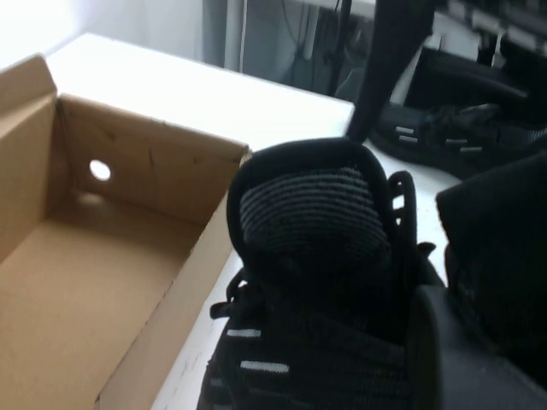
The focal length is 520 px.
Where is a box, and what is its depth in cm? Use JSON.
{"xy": [114, 241], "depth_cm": 55.1}
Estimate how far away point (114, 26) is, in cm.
98.3
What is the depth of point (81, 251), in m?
0.537
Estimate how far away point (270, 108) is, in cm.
79.6
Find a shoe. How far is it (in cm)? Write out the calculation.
Pixel: (467, 141)
Edges: (458, 108), (458, 177)
Apparent size = 177 - 108 = 69 px
Actual size ≈ 9.0 cm
Depth = focal length × actual size / apparent size = 520 × 9.0 / 69 = 67.8 cm
